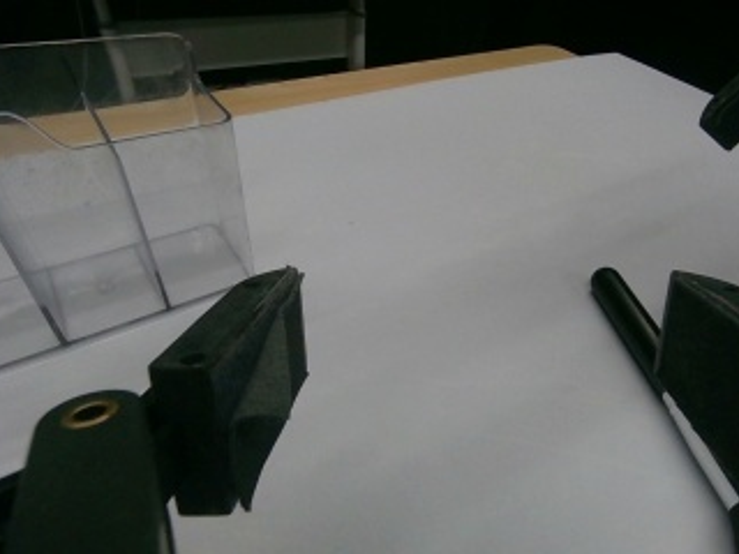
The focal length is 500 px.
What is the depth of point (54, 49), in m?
0.20
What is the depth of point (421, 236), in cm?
29.4
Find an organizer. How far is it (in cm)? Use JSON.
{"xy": [95, 227], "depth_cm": 18.5}
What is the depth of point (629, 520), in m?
0.18
